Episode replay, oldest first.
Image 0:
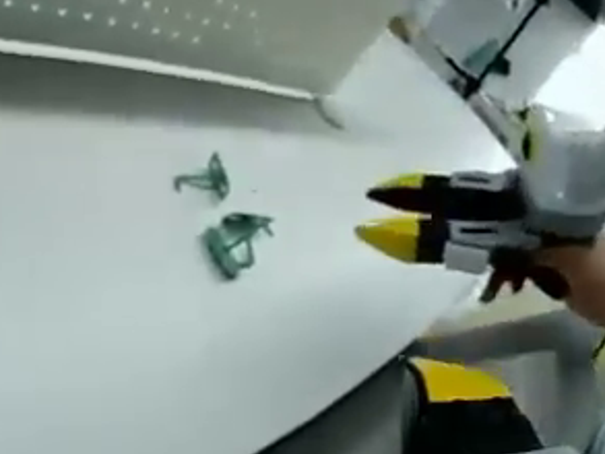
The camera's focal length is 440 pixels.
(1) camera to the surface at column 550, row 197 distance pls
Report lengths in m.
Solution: 0.246 m
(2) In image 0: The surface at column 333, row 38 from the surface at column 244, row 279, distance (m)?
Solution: 0.382 m
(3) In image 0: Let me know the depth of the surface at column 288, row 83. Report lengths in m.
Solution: 0.592 m
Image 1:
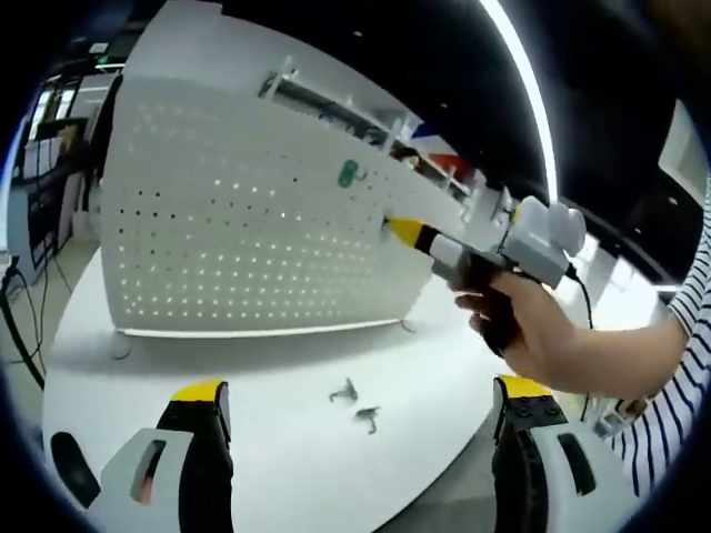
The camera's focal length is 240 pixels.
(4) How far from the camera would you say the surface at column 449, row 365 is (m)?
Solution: 0.548 m
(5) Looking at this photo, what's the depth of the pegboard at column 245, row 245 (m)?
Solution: 0.305 m
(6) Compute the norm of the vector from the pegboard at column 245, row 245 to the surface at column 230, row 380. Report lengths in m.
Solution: 0.203 m
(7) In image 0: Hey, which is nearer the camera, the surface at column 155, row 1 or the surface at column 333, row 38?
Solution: the surface at column 155, row 1
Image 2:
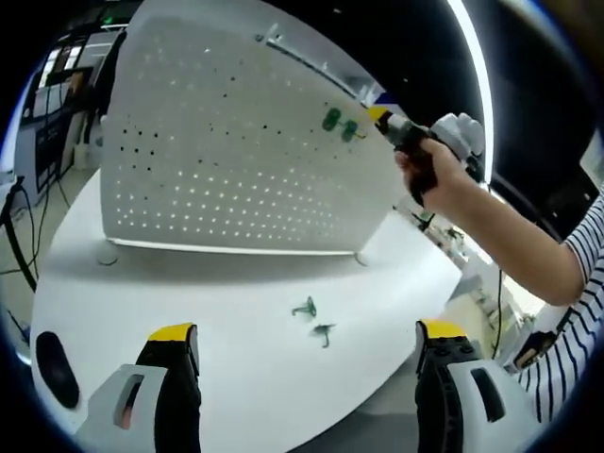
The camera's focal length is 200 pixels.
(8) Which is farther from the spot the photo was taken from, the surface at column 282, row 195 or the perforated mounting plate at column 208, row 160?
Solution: the surface at column 282, row 195
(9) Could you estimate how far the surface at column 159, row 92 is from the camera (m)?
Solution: 0.158 m
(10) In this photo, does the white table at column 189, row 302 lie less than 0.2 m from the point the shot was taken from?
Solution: no
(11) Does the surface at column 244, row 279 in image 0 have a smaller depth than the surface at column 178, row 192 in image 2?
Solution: no
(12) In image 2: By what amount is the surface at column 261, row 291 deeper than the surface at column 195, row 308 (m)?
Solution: 0.098 m
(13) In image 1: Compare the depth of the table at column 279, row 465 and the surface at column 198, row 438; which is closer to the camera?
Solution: the surface at column 198, row 438
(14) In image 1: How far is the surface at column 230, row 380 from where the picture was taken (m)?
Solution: 0.289 m
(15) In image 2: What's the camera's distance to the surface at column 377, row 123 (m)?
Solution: 0.287 m
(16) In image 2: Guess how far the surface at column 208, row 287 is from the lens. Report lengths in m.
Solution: 0.305 m
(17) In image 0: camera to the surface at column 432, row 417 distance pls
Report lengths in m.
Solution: 0.087 m
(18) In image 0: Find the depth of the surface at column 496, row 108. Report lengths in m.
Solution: 3.047 m
